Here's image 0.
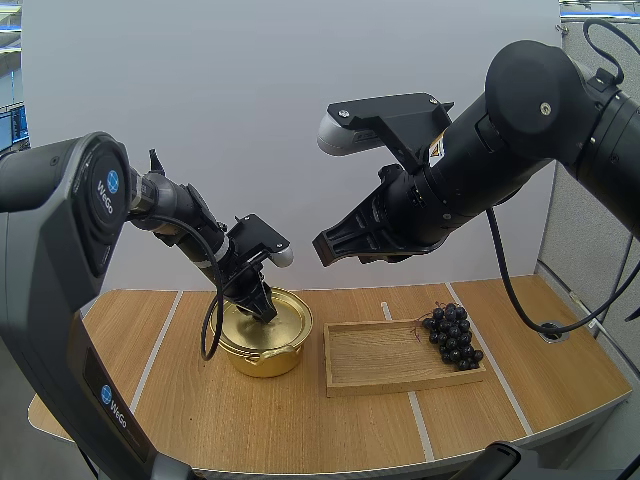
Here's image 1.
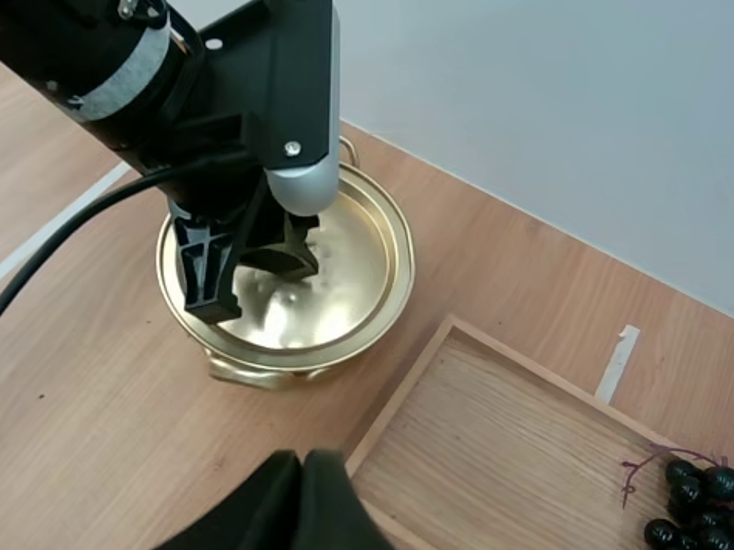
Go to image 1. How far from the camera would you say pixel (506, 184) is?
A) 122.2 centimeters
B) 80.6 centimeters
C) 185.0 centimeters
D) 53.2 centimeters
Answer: D) 53.2 centimeters
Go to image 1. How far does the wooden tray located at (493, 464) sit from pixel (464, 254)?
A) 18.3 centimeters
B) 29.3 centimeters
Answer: A) 18.3 centimeters
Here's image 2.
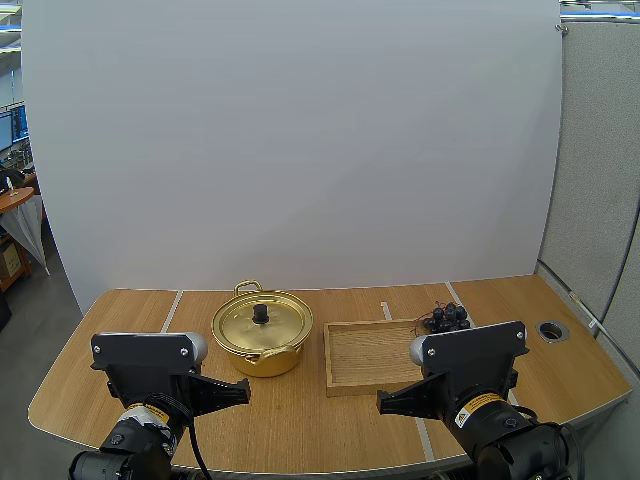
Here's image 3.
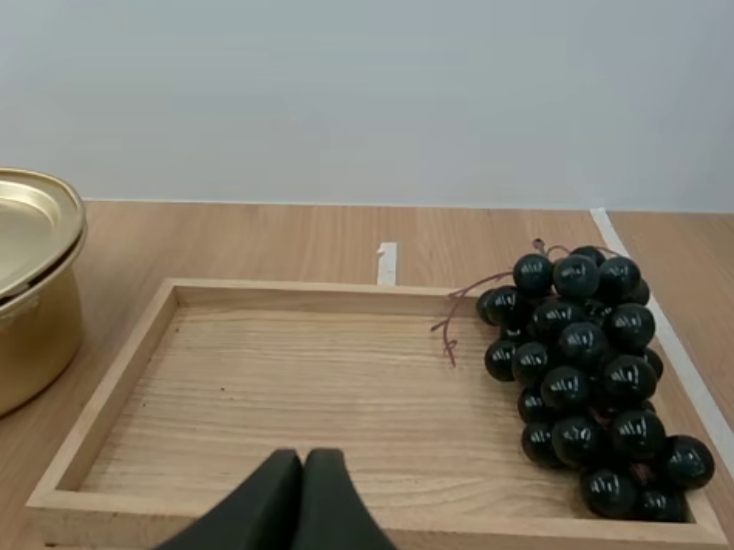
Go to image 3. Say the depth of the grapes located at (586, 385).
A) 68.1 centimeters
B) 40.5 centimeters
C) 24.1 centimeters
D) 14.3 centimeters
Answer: C) 24.1 centimeters
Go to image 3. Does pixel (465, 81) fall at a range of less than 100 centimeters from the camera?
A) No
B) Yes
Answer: B) Yes
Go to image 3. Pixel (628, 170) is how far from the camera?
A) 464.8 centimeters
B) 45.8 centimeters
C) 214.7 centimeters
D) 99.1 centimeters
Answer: B) 45.8 centimeters
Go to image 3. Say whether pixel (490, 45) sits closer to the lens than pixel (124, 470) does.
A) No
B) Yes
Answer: A) No
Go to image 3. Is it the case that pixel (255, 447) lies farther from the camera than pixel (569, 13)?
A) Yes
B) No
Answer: B) No
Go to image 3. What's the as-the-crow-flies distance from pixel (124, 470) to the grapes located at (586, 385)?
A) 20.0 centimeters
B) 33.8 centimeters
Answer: A) 20.0 centimeters
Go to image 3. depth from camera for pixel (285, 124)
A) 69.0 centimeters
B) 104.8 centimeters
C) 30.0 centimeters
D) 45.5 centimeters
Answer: D) 45.5 centimeters
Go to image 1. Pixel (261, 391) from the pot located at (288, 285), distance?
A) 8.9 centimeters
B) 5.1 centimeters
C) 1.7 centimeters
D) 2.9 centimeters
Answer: A) 8.9 centimeters
